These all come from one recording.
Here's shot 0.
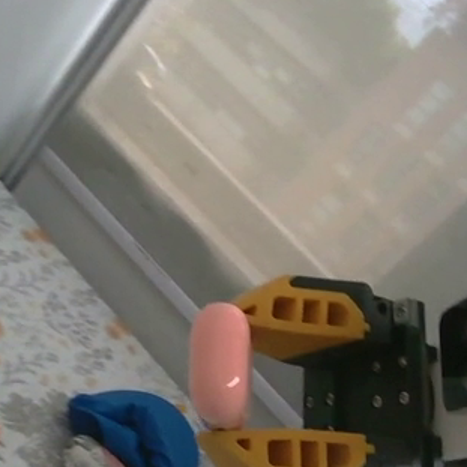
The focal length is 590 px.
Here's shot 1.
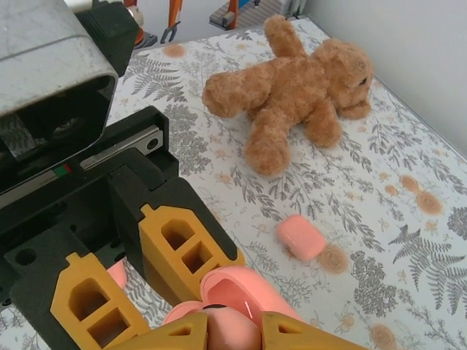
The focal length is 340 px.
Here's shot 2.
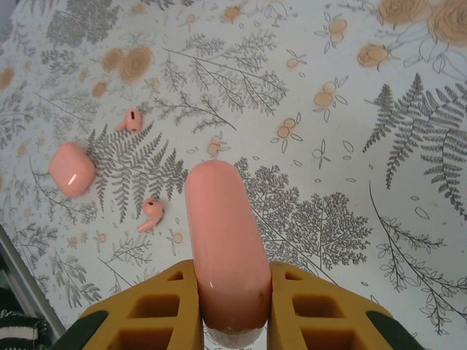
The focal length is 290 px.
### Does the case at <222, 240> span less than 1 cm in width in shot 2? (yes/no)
No.

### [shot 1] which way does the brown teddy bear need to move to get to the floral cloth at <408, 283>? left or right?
Right.

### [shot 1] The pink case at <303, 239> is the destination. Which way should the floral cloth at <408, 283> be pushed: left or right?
Left.

